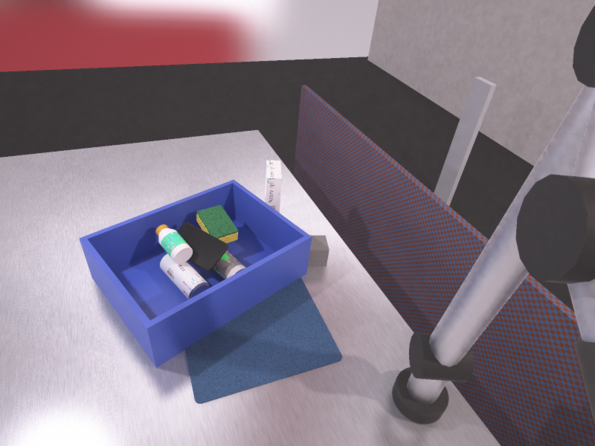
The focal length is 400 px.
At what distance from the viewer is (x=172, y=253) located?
877mm

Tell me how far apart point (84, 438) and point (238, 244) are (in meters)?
0.530

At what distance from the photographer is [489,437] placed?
71.0 centimetres

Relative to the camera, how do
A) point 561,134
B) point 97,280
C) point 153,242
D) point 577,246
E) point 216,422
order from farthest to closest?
point 153,242 → point 97,280 → point 216,422 → point 561,134 → point 577,246

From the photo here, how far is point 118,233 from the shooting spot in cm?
89.6

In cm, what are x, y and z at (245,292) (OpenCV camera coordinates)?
(-11.0, 14.6, 84.1)

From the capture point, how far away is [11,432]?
65.0 centimetres

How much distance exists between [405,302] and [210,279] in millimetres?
596

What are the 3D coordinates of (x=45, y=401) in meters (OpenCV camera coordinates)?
(-0.435, 0.309, 0.693)

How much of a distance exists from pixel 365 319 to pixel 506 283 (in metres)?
0.446

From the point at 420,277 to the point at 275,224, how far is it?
44.0 centimetres

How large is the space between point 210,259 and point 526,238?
703mm

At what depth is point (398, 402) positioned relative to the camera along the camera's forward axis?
0.727 m

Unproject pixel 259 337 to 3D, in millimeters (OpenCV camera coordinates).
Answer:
(-78, 237, 831)

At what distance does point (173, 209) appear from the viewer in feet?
3.187

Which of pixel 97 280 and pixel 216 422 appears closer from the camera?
pixel 216 422

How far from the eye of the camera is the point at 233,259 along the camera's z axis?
93.4cm

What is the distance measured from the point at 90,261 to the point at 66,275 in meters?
0.120

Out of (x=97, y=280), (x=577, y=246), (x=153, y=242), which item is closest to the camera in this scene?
(x=577, y=246)

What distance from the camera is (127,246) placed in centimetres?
93.1

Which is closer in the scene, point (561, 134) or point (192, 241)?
point (561, 134)

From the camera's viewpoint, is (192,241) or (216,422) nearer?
(216,422)

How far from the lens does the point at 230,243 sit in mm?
1050
